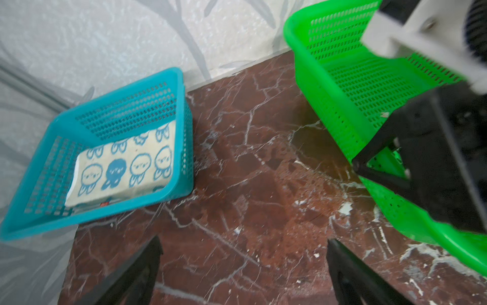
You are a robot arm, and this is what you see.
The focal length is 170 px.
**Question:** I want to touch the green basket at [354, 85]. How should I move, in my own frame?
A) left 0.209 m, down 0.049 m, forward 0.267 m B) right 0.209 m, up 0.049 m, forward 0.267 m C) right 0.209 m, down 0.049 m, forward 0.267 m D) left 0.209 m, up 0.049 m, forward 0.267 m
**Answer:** B)

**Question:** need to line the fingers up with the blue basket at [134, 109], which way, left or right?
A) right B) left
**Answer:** B)

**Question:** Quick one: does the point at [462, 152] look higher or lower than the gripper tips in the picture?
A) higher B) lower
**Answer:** A)

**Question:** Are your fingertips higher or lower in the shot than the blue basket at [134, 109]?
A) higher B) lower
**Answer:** B)

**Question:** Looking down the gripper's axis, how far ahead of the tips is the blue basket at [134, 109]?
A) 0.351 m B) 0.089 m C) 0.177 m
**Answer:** A)

